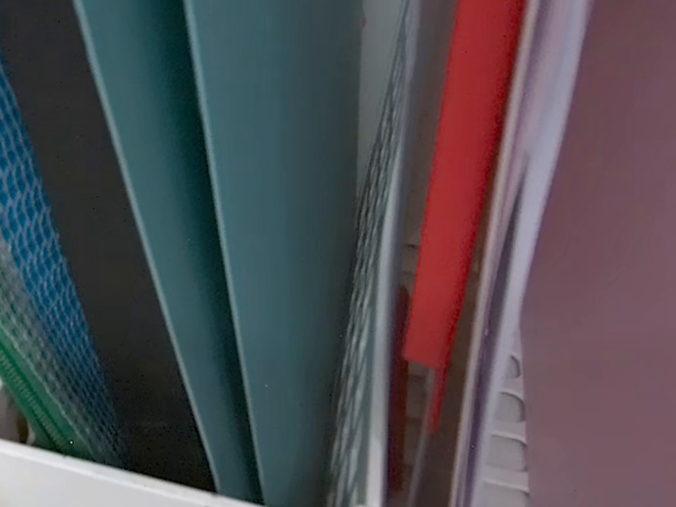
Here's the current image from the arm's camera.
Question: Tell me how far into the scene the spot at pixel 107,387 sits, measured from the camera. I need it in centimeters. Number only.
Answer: 13.0

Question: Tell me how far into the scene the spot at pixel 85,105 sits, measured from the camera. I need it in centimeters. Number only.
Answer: 10.0

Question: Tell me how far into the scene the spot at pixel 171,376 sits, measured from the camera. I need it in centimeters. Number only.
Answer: 12.4

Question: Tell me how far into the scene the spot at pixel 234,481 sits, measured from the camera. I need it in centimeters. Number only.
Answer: 12.6

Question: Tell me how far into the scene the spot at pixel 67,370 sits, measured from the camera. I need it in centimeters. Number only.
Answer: 12.1

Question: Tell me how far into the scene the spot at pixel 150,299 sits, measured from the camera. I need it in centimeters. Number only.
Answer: 11.7

